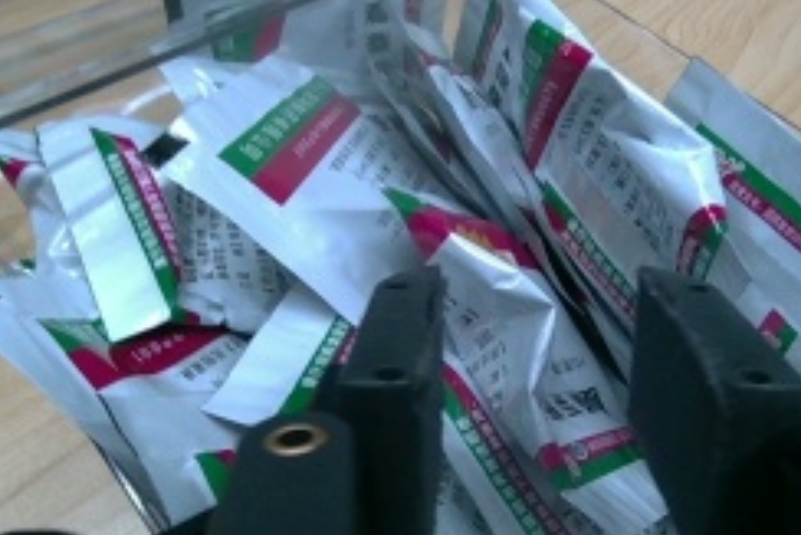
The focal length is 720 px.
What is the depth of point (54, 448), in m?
0.200
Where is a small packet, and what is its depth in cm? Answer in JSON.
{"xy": [513, 342], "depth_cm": 12.0}
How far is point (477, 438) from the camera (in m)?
0.122
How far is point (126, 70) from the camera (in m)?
0.135
